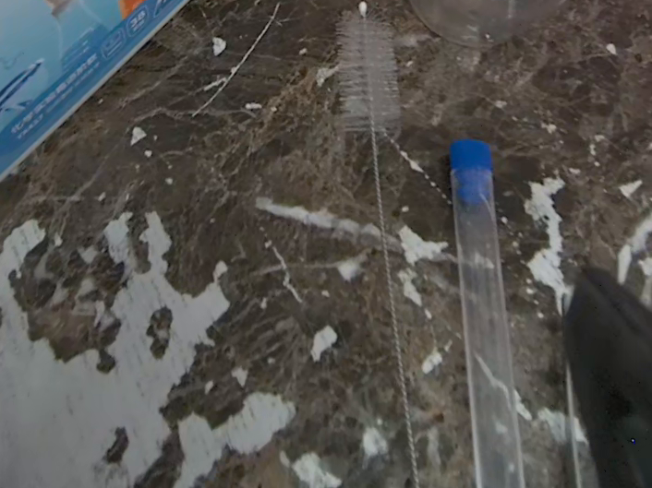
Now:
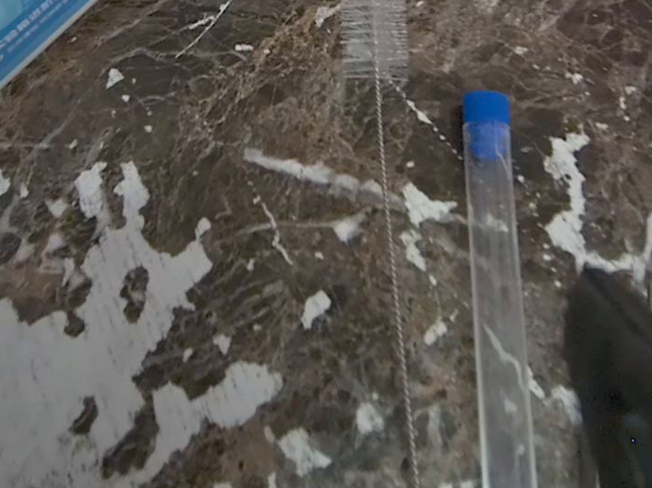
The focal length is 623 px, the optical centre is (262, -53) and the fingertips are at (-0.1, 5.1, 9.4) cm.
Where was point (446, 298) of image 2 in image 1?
[440, 330]
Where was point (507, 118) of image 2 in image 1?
[490, 165]
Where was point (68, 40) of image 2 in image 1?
[96, 101]
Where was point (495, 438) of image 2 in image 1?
[488, 457]
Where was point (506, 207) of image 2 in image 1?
[491, 246]
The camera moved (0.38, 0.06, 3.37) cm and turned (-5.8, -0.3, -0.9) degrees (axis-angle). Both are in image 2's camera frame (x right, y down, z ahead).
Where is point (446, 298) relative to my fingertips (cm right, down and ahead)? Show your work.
In image 1: (440, 330)
Lens distortion: small
With the camera's turn undone = (440, 330) rotated by (5.8, 0.3, 0.9) degrees = (429, 251)
Parallax in y = 251 − 298 = -47 px
Pixels from centre = 251 − (-53) = 304 px
Depth = (focal length × move down − pixels from centre × move ahead) ÷ parallax = (623 × 0.06 − 304 × 3.37) ÷ (-47) = (37.38 − 1024.48) ÷ (-47) = -987.1 ÷ (-47) = 21.0 cm
Right of the camera ≈ 6.2 cm
Down from the camera ≈ 11.2 cm
Offset = (right, down, depth) − fingertips = (6.2, 11.2, 21.0) − (-0.1, 5.1, 9.4) = (6.3, 6.1, 11.6) cm
Between the fingers? no
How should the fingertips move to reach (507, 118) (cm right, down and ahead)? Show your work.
In image 1: (490, 165)
Lens distortion: small
With the camera's turn undone = (490, 165) rotated by (5.8, 0.3, 0.9) degrees = (484, 100)
Parallax in x = 484 − 507 = -23 px
Pixels from centre = 484 − 262 = 222 px
Depth = (focal length × move right − pixels from centre × move ahead) ÷ parallax = (623 × 0.38 − 222 × 3.37) ÷ (-23) = (236.74 − 748.14) ÷ (-23) = -511.4 ÷ (-23) = 22.2 cm
Right of the camera ≈ 8.8 cm
Down from the camera ≈ 5.7 cm
Offset = (right, down, depth) − fingertips = (8.8, 5.7, 22.2) − (-0.1, 5.1, 9.4) = (8.9, 0.6, 12.8) cm
Between the fingers? no
